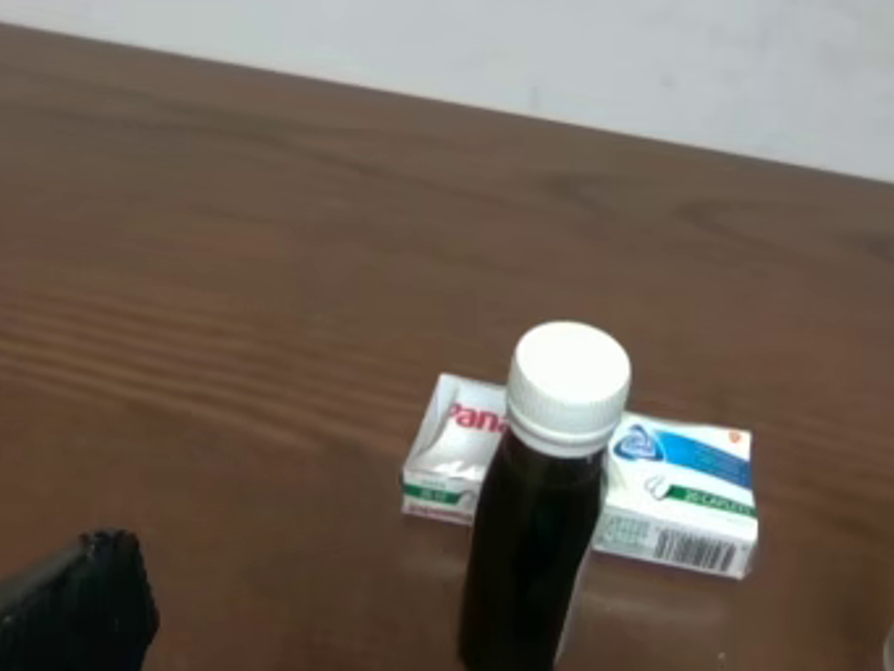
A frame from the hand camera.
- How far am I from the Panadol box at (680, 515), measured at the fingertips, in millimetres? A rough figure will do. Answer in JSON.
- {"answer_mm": 199}
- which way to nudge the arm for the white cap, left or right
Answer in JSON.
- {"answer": "right"}
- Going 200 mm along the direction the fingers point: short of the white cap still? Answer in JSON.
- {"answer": false}
